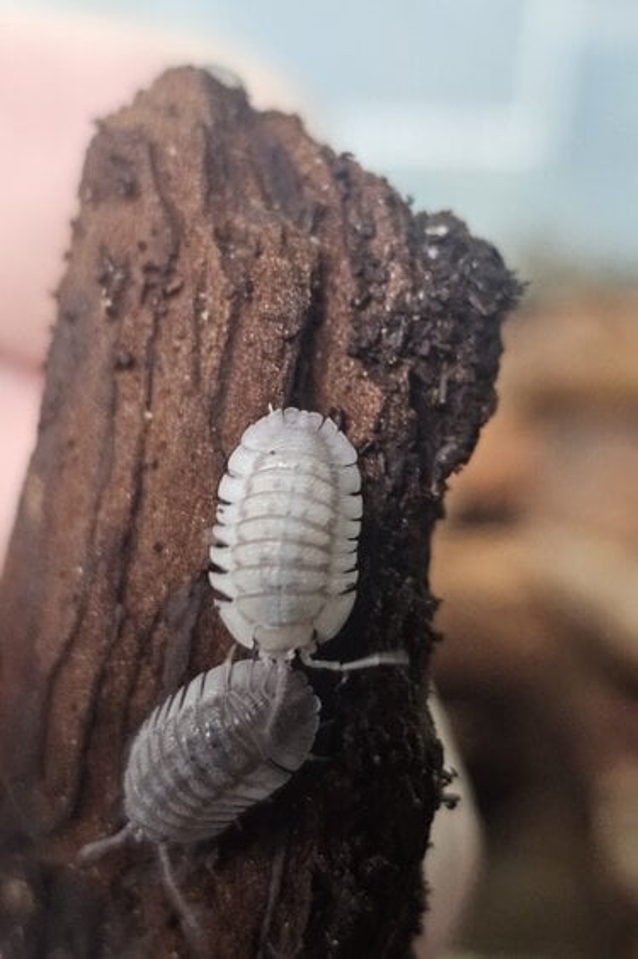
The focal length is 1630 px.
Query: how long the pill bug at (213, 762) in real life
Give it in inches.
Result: 0.6
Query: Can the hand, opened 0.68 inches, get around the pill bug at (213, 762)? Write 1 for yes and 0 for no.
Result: 1
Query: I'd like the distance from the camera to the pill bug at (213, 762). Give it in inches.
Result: 3.3
